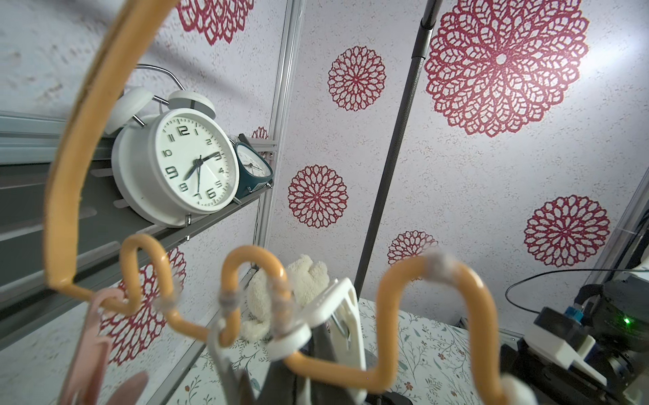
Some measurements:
### please estimate depth for point (384, 44)
Give it in centimeters.
about 66.8 cm

### How far is point (433, 129) from where the picture was taken? Give it in centimeters.
about 69.8 cm

### What's the camera depth reading for point (476, 254)? Give it in centimeters.
about 74.8 cm

